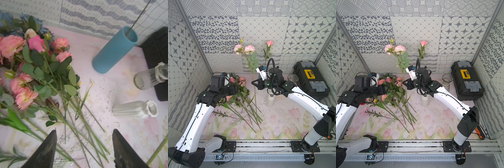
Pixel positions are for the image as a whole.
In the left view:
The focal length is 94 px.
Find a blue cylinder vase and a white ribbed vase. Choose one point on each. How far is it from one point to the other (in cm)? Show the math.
Blue cylinder vase: at (114, 49), depth ≈ 35.0 cm
White ribbed vase: at (135, 109), depth ≈ 33.2 cm
Offset across the image ≈ 21.2 cm
Depth offset = 35.0 - 33.2 = 1.8 cm
Distance = sqrt(offset across the image^2 + depth offset^2) = sqrt(21.2^2 + 1.8^2) = 21.3 cm
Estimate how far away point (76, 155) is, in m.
0.345
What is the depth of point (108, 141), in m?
0.403
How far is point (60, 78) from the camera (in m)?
0.311
